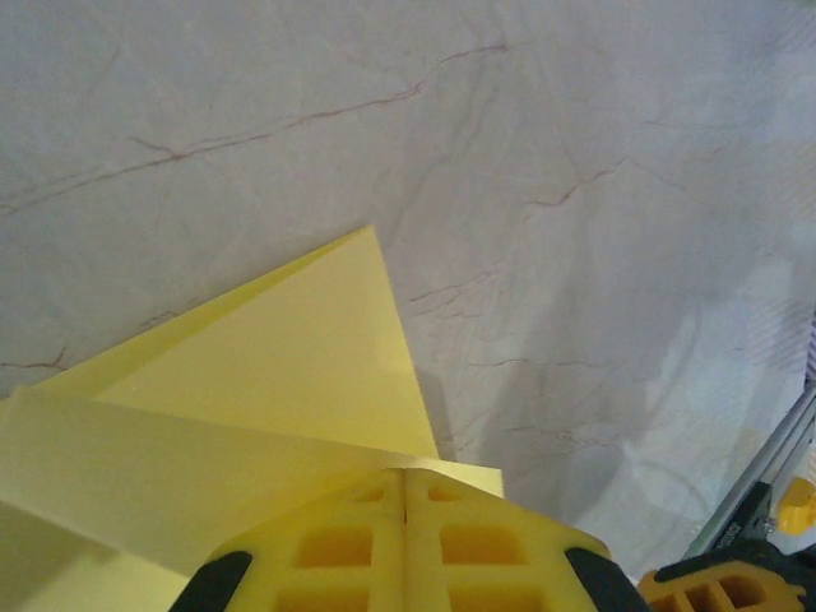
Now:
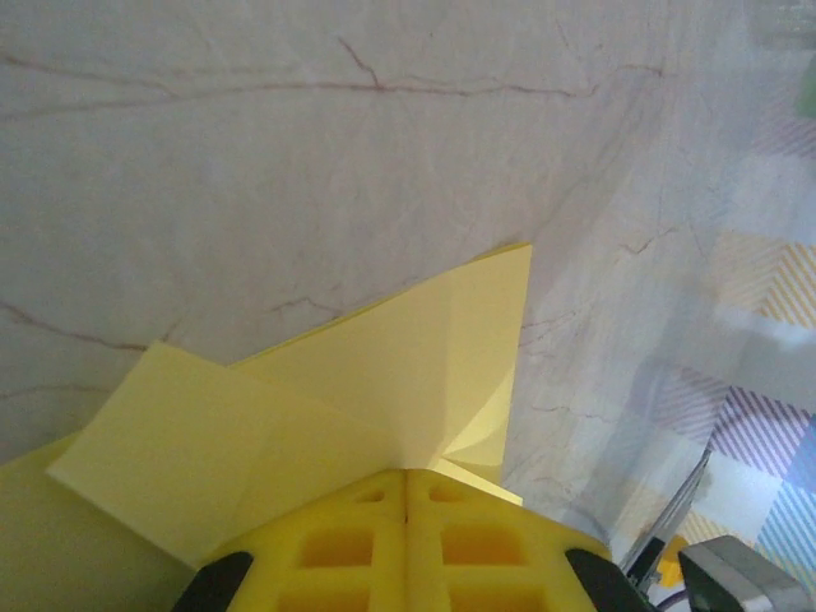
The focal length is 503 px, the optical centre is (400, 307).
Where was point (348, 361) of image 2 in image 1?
[225, 350]
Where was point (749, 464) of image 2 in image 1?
out of view
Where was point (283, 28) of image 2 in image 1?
[81, 145]
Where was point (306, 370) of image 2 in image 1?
[186, 362]
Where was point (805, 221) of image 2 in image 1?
out of view
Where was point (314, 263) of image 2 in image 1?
[166, 286]
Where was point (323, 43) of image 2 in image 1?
[116, 144]
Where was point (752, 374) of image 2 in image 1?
out of view
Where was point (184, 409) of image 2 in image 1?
[90, 400]
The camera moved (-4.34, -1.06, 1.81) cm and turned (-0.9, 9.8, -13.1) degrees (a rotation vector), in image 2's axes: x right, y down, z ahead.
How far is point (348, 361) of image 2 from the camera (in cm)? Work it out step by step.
In image 1: (225, 350)
Lens distortion: small
Without the rotation = (225, 350) rotated by (0.9, -9.8, 13.1) degrees = (117, 291)
Shift in x = 117 − 348 = -231 px
Pixels from centre = 117 − 400 = -283 px
Depth = (focal length × move right − pixels from centre × move ahead) ÷ shift = (503 × (-4.34) − (-283) × 1.81) ÷ (-231) = (-2183.02 − (-512.23)) ÷ (-231) = -1670.79 ÷ (-231) = 7.2 cm
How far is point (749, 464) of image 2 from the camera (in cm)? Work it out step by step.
In image 1: out of view, so can't triangulate
Estimated depth ≈ 59.4 cm
